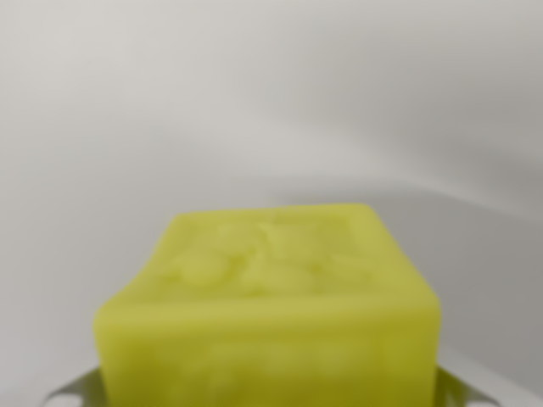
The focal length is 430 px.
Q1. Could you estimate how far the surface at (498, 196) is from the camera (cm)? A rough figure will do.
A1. roughly 16 centimeters

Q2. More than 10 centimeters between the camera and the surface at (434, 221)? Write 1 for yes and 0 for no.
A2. 1

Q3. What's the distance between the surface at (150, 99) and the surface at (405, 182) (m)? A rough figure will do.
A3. roughly 0.10 meters

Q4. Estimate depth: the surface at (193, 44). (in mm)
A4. roughly 144 millimeters

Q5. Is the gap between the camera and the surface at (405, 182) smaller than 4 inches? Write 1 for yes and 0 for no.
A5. 0

